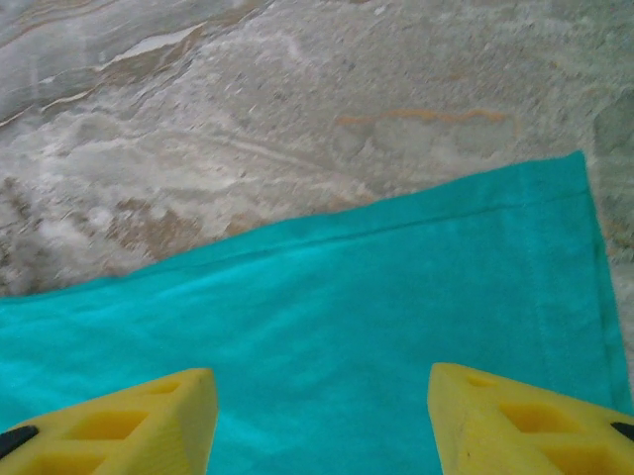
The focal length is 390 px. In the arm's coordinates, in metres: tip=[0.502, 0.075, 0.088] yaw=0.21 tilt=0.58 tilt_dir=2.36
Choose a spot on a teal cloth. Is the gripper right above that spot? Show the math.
Teal cloth: pixel (322, 317)
Going straight down, the gripper lands at: (378, 329)
Gap right in the image ~ -0.024 m
Gap up in the image ~ 0.004 m
Image right, in the arm's axes = (cos(yaw), sin(yaw)) = (cos(0.21), sin(0.21)) = (0.978, 0.208)
Image up, in the arm's axes = (-sin(yaw), cos(yaw)) = (-0.208, 0.978)
Move = gap right * image right + gap up * image up = -0.024 * (0.978, 0.208) + 0.004 * (-0.208, 0.978) = (-0.024, -0.001) m
New position = tip + move = (0.502, 0.075) + (-0.024, -0.001) = (0.478, 0.074) m
Length of the move = sqrt((-0.024)**2 + (-0.001)**2) = 0.024 m
Lined up (within 0.02 m)? 0.024 >= 0.02, so no
